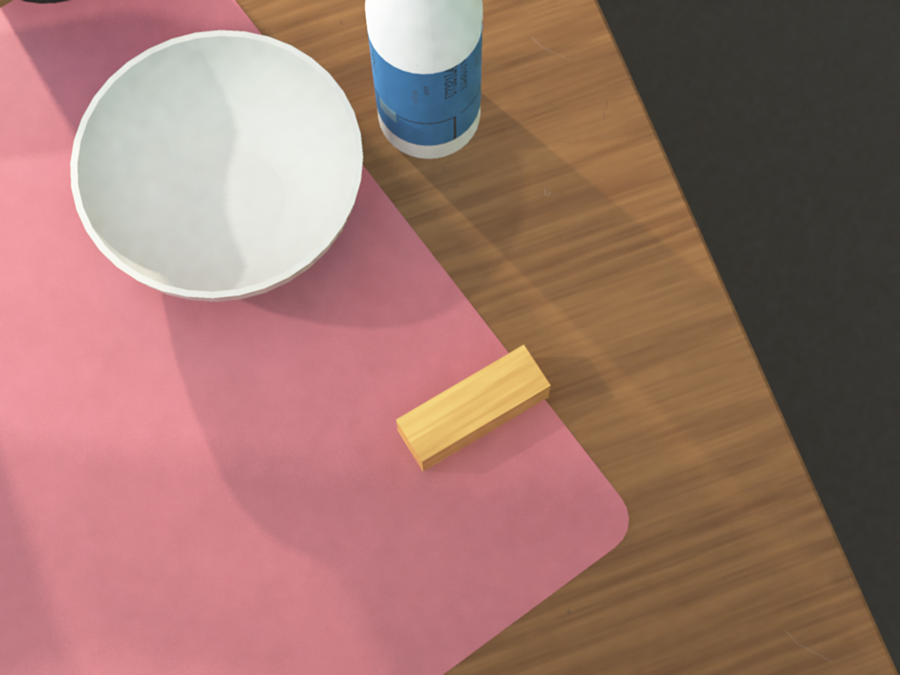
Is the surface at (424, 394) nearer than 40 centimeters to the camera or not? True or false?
false
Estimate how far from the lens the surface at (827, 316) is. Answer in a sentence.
That's 147.3 centimeters.
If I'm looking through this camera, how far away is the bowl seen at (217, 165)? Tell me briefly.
About 76.5 centimeters.
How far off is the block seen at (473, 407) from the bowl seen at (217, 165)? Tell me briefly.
Around 18.1 centimeters, point to point.
